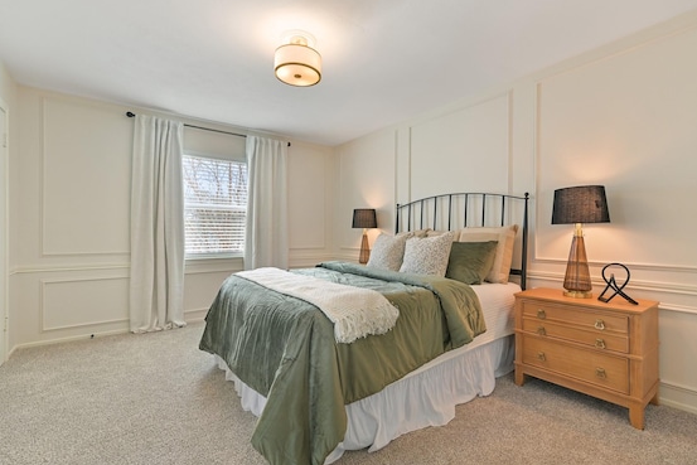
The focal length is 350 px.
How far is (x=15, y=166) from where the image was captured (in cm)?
323

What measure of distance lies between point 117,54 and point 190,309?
2769 millimetres

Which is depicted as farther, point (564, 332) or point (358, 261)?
point (358, 261)

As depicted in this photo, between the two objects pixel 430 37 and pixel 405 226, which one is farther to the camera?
pixel 405 226

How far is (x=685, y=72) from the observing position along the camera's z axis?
6.96 ft

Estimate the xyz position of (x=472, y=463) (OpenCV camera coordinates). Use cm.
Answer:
(59, 110, 169)

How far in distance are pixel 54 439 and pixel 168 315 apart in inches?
83.7

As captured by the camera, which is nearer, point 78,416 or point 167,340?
point 78,416

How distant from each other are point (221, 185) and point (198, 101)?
115 centimetres

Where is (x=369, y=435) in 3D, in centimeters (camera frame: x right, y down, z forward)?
(11, 105, 183)

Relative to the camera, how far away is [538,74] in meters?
2.82

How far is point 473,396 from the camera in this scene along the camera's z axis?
7.73ft

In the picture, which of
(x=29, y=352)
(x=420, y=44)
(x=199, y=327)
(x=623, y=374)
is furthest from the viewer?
(x=199, y=327)

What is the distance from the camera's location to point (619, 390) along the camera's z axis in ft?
6.63

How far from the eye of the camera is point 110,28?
7.62ft

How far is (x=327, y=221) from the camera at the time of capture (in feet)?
17.5

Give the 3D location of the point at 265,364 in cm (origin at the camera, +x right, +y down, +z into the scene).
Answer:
(-44, 70, 188)

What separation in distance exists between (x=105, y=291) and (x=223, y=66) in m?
2.67

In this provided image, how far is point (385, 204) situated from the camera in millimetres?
4432

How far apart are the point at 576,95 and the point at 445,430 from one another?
2538 mm

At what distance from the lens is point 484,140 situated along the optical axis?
326 centimetres

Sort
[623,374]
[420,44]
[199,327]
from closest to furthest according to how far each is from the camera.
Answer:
[623,374] → [420,44] → [199,327]

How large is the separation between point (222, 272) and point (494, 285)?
10.6 ft
